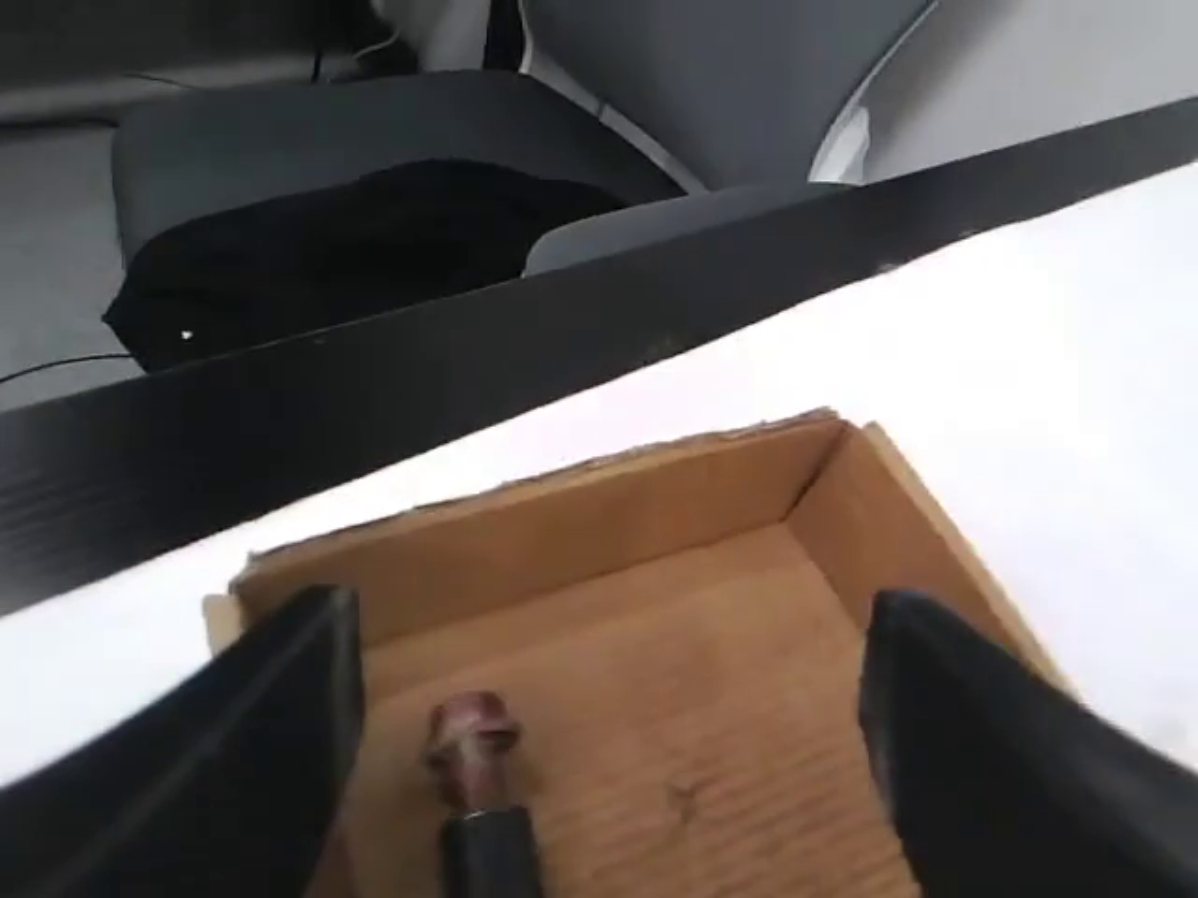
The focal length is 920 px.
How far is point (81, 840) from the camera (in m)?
0.063
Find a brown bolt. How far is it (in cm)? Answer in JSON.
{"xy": [472, 728], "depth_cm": 19.0}
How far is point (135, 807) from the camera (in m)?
0.068
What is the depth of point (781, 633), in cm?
23.2
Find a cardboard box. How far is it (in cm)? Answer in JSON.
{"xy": [659, 603], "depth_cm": 23.0}
